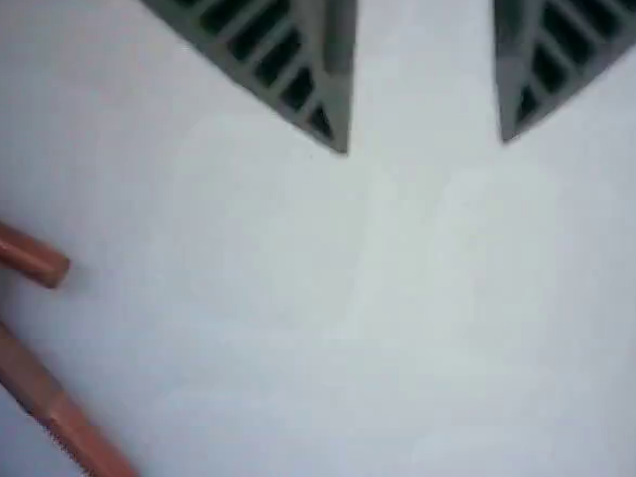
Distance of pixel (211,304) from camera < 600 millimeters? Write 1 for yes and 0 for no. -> 1
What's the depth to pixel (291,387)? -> 266 millimeters
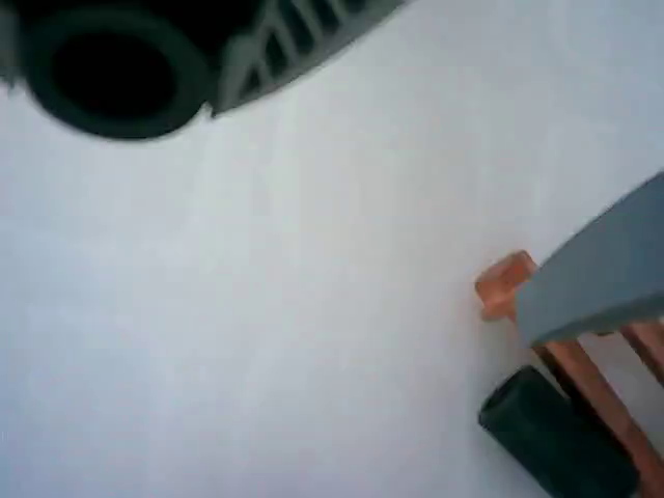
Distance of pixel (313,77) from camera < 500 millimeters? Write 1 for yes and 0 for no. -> 1
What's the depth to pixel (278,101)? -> 237 millimeters
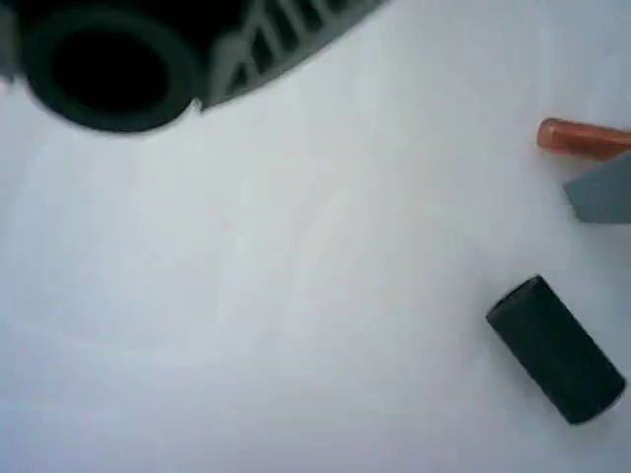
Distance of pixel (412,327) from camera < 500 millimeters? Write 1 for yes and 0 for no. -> 1
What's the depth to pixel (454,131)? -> 239 millimeters
